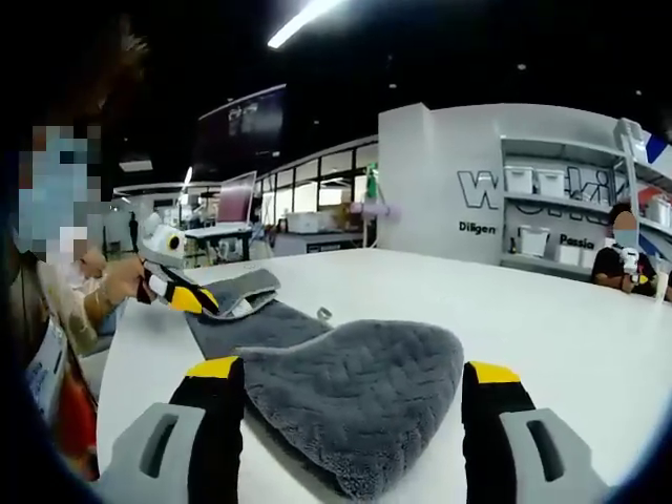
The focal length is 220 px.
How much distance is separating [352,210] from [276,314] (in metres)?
2.204

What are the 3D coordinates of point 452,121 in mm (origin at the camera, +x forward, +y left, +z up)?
(2224, -1337, 1817)

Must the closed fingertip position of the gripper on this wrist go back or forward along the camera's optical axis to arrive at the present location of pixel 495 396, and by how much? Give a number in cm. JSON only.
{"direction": "back", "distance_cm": 6.5}

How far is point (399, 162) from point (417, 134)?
463 millimetres

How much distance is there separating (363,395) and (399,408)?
30mm

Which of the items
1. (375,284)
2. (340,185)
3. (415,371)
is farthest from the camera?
(340,185)

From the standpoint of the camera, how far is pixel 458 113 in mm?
2143

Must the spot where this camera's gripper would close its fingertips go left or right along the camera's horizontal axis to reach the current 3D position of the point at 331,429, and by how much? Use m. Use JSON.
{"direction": "left", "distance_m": 0.022}

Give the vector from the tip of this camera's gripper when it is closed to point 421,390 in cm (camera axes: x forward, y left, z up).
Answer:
(0.9, -4.2, -3.8)

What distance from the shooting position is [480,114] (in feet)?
6.434

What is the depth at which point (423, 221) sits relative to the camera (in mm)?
2689

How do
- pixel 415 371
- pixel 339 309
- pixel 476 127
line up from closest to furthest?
pixel 415 371
pixel 339 309
pixel 476 127

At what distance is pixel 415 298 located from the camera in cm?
45.8

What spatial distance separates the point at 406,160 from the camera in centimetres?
265.0

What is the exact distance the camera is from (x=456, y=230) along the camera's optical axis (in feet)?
8.148

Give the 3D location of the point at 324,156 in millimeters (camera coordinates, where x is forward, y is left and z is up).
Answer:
(4546, 522, 2335)

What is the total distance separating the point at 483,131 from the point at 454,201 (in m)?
1.016

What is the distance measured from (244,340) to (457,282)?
0.557m

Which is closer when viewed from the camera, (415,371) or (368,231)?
(415,371)

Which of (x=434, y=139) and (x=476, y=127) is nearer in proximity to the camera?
(x=476, y=127)

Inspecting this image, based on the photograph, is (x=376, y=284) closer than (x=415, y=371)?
No

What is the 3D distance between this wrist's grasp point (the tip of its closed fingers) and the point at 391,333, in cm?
8.9

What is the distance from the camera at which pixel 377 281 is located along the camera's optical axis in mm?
588

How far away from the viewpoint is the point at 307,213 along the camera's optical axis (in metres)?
2.490

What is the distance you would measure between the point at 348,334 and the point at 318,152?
5093 mm

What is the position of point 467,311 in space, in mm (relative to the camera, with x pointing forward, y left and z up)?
(377, -229, -95)

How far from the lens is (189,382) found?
69 millimetres
